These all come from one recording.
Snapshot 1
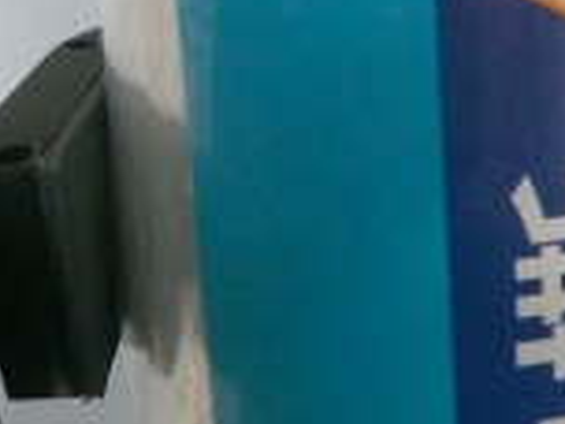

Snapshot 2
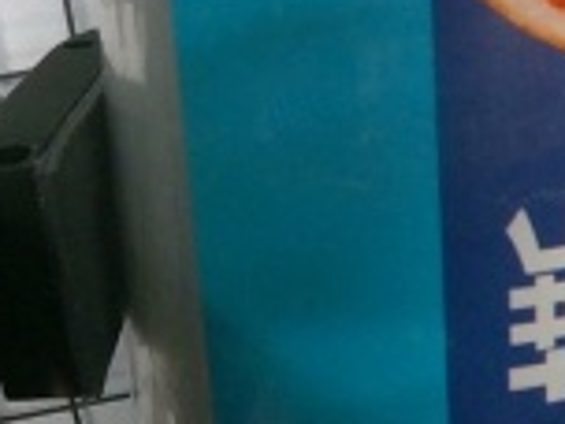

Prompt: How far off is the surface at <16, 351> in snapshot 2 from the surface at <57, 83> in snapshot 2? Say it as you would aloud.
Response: one inch

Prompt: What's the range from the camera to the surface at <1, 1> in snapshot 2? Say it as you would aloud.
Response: five inches

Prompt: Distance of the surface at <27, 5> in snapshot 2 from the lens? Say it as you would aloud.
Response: five inches

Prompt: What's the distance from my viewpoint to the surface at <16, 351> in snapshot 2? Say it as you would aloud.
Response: three inches

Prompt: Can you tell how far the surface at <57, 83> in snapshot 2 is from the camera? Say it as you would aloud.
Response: four inches

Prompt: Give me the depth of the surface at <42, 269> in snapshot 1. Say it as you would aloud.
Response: three inches

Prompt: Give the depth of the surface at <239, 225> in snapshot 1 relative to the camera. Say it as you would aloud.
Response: three inches

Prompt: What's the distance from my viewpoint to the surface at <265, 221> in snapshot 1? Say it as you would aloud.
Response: three inches

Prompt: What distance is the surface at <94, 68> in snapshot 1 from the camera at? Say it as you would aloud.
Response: four inches

